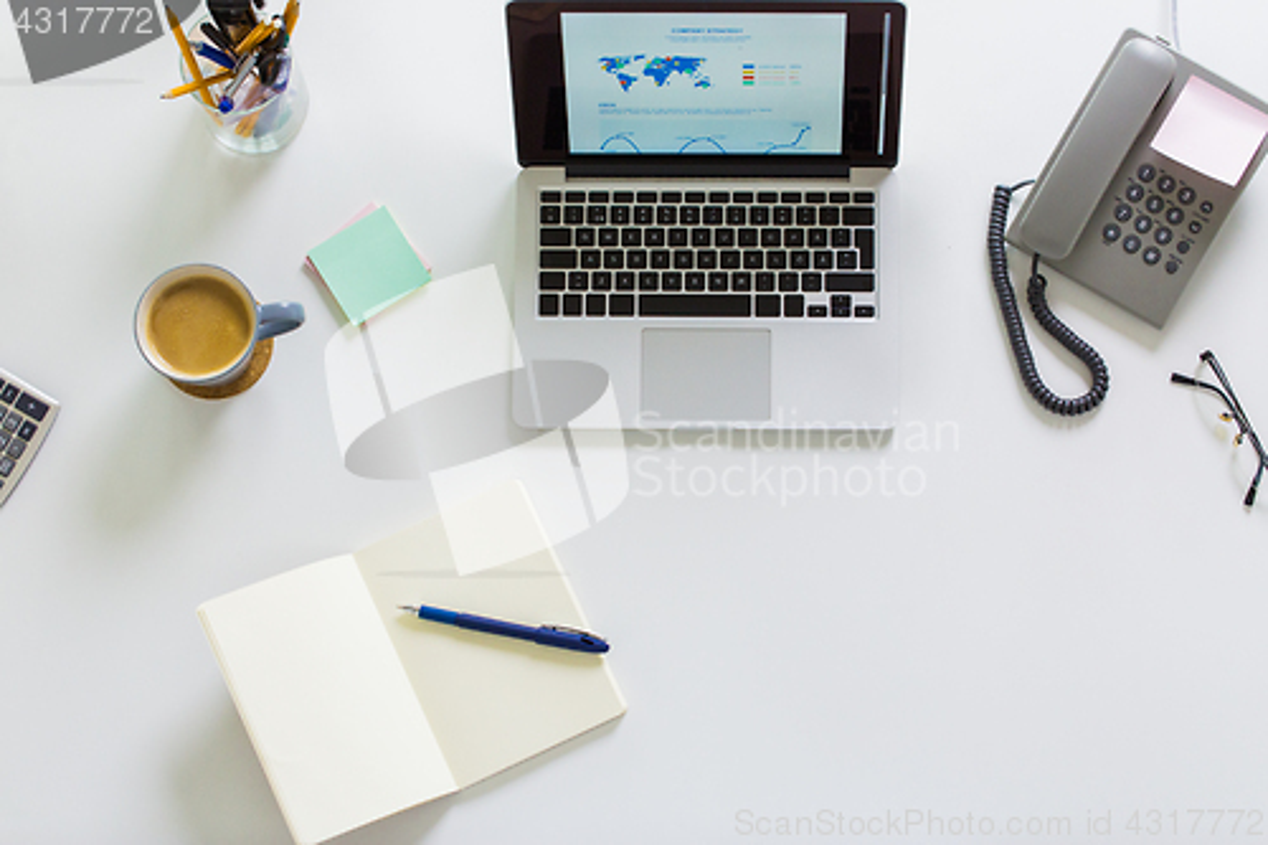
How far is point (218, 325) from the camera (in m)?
0.933
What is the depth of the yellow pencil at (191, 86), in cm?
92.2
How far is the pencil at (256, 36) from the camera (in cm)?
92.3
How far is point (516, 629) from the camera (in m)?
0.929
